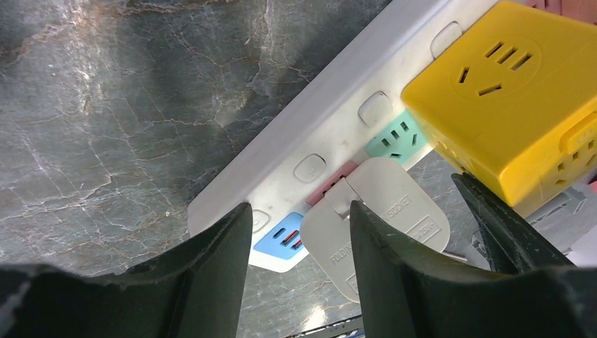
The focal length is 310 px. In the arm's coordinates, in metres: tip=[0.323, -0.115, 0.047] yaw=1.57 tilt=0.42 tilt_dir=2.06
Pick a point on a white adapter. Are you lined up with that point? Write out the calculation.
White adapter: at (378, 184)
Where the gripper would land: (291, 193)
Offset right in the picture ~ 0.040 m
Offset up in the picture ~ 0.007 m
Picture right, in the arm's axes = (cos(yaw), sin(yaw)) = (cos(1.57), sin(1.57)) = (0.001, 1.000)
Picture up, in the arm's axes = (-sin(yaw), cos(yaw)) = (-1.000, 0.001)
Move = offset right * picture right + offset up * picture up = 0.040 * (0.001, 1.000) + 0.007 * (-1.000, 0.001) = (-0.007, 0.040) m
Goal = tip + move = (0.323, -0.115) + (-0.007, 0.040) = (0.316, -0.075) m
Distance to move = sqrt((-0.007)**2 + 0.040**2) = 0.041 m
Lined up (within 0.02 m)? 0.041 >= 0.02, so no
